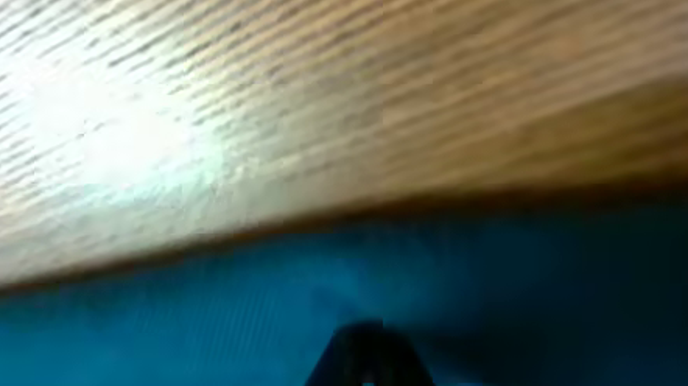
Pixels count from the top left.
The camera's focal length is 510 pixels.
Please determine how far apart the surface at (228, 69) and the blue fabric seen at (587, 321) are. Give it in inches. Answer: about 3.1 inches
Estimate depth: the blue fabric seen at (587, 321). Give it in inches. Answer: about 3.5 inches
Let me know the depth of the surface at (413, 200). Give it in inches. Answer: about 3.6 inches
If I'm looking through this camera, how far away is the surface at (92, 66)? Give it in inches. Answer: about 3.8 inches
